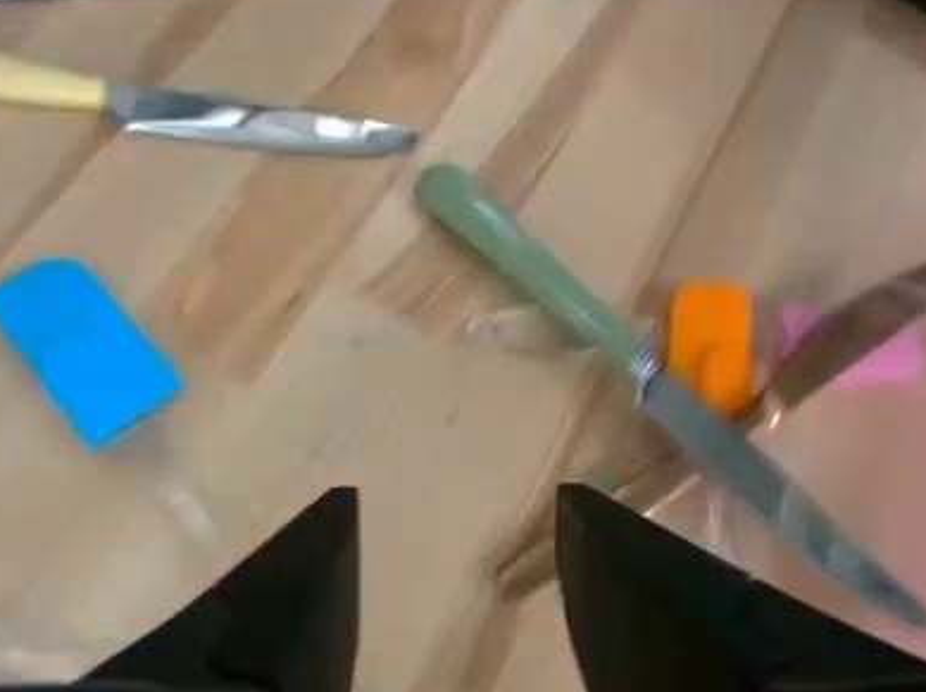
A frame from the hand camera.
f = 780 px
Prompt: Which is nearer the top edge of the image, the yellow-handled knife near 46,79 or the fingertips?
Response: the yellow-handled knife near 46,79

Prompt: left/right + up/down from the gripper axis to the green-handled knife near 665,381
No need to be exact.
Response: right by 8 centimeters, down by 3 centimeters

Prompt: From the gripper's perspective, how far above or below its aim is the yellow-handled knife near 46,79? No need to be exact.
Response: up by 6 centimeters

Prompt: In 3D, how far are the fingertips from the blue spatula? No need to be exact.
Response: 16 centimeters

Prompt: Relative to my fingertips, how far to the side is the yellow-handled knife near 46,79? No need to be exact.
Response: left by 12 centimeters

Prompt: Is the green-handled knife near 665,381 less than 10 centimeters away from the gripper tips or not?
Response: no

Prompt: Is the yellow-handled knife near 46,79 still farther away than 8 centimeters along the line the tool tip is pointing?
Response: yes

